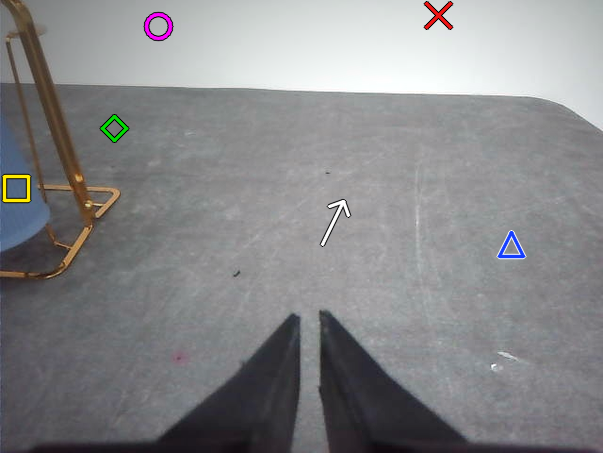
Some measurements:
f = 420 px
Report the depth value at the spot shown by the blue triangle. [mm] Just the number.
354
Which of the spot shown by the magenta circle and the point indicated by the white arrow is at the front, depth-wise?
point indicated by the white arrow
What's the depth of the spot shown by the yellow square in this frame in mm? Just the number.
265
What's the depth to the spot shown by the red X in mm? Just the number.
610
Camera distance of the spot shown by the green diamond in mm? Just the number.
536
